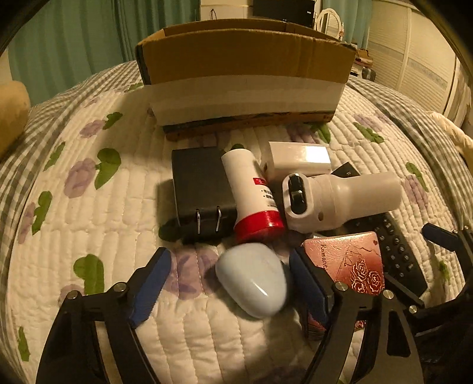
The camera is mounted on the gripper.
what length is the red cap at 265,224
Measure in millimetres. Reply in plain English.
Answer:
The longest side of the red cap at 265,224 is approximately 32 mm.
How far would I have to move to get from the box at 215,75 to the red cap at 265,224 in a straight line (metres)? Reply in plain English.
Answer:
In the real scene, the box at 215,75 and the red cap at 265,224 are separated by 0.125 m, point to point.
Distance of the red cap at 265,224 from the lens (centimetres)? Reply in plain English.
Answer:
The red cap at 265,224 appears at a camera distance of 11.4 cm.
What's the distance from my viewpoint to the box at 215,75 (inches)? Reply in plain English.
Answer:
The camera sees the box at 215,75 at a depth of 4.9 in.
